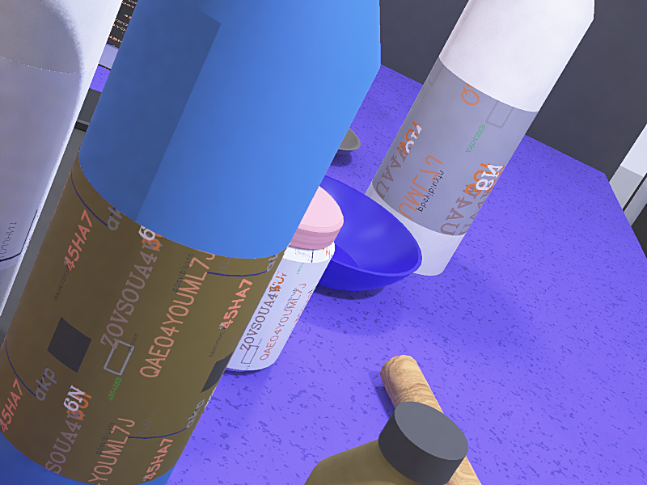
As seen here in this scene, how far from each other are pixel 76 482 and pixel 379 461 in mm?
125

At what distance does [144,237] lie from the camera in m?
0.360

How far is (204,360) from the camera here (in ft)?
1.298

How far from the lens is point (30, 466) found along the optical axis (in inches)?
16.00

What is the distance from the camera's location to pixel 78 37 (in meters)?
0.445

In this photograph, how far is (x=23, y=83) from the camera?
0.444 metres

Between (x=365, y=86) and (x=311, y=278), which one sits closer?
(x=365, y=86)

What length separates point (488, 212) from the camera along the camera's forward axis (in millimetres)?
1029

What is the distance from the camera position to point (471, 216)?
2.681 ft

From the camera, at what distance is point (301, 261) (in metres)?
0.554

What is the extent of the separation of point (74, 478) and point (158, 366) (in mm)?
63

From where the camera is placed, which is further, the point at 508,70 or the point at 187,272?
the point at 508,70

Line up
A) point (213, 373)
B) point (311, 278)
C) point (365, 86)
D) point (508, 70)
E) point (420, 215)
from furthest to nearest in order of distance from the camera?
point (420, 215), point (508, 70), point (311, 278), point (213, 373), point (365, 86)

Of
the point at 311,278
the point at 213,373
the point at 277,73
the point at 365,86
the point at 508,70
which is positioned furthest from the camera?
the point at 508,70

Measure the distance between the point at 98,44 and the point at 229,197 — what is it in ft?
0.479

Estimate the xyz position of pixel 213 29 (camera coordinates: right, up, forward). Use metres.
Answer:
(-0.035, 0.068, 0.329)

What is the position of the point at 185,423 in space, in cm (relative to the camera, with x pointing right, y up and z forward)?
(-5.6, -7.4, 41.7)

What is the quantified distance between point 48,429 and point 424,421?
145 millimetres

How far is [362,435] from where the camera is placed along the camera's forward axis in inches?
23.51

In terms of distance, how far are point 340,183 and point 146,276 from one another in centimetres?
45.0

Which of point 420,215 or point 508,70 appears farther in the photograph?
point 420,215

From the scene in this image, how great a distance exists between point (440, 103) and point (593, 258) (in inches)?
14.13

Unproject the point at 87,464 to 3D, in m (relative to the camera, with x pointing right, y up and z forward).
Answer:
(-0.092, -0.087, 0.403)
